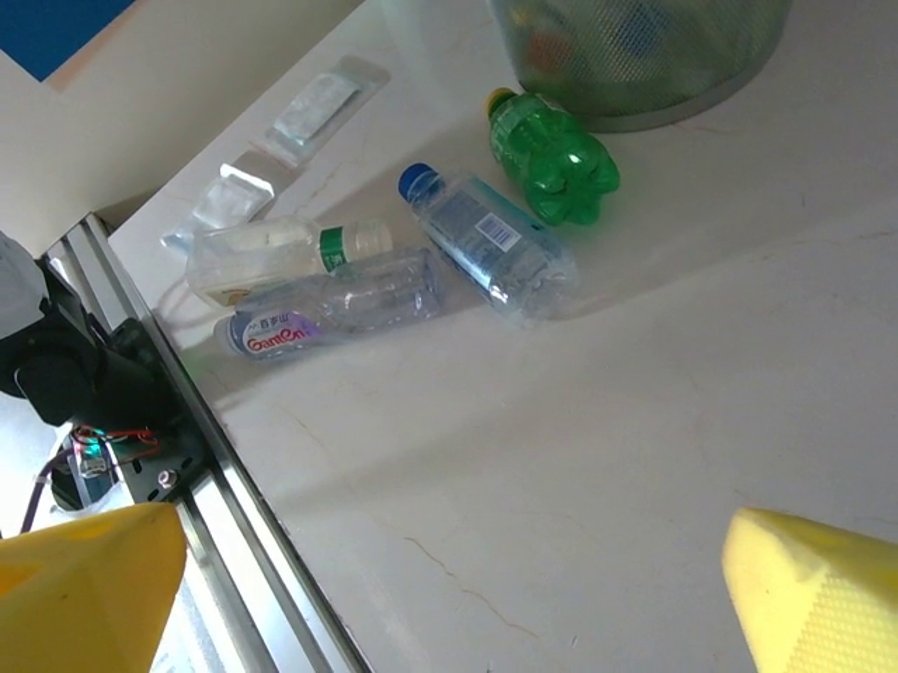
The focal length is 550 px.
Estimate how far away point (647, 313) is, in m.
0.355
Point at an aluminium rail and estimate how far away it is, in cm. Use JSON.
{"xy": [261, 536], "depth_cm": 38.3}
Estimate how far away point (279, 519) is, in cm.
38.2
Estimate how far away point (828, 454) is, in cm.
28.5
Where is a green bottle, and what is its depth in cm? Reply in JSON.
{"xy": [554, 150], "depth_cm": 35.7}
